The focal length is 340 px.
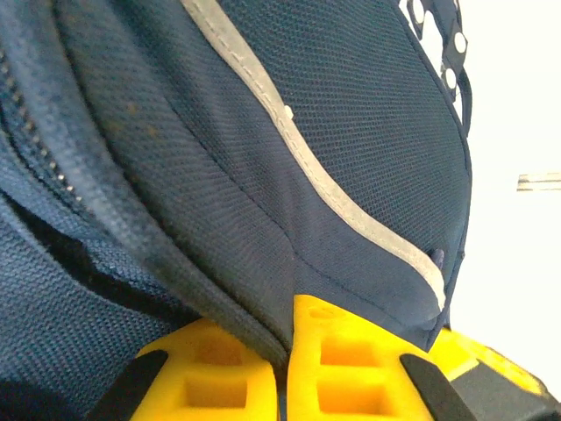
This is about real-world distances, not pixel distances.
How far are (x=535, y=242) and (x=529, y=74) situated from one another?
1.194 feet

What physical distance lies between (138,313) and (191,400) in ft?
0.068

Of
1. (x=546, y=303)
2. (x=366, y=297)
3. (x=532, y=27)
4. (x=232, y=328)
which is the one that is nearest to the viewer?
(x=232, y=328)

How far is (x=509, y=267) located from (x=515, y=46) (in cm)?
44.2

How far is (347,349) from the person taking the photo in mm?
70

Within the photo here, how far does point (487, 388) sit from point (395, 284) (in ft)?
0.303

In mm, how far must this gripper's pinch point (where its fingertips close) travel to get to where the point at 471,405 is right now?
158

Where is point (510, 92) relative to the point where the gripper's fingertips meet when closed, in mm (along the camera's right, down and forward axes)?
(379, -221, 463)

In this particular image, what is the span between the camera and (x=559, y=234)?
68.1cm

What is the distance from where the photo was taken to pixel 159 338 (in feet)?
0.239

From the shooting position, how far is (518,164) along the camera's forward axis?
725 mm

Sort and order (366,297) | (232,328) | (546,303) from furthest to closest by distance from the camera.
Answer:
1. (546,303)
2. (366,297)
3. (232,328)

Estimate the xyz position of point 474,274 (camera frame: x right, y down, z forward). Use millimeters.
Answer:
(328, 111, 571)

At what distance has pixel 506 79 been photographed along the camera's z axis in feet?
1.764

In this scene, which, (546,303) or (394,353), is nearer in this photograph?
(394,353)

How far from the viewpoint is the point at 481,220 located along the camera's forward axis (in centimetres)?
58.7

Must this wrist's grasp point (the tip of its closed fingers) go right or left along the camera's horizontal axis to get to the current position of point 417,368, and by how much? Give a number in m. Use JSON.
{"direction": "right", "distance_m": 0.023}

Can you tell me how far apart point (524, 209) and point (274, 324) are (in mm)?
865

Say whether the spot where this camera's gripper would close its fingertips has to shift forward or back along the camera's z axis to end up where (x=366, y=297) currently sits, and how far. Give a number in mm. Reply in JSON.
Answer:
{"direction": "forward", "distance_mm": 52}

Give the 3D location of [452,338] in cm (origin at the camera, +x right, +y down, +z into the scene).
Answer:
(10.9, 8.1, 21.3)

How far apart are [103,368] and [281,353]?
38mm

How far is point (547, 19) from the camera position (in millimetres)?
431

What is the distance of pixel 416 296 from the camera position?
0.567 ft

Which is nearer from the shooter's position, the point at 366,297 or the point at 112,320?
the point at 112,320

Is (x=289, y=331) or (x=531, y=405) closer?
(x=289, y=331)

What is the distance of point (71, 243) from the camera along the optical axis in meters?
0.063

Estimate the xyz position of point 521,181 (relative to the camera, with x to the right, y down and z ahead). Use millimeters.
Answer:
(538, -60, 753)
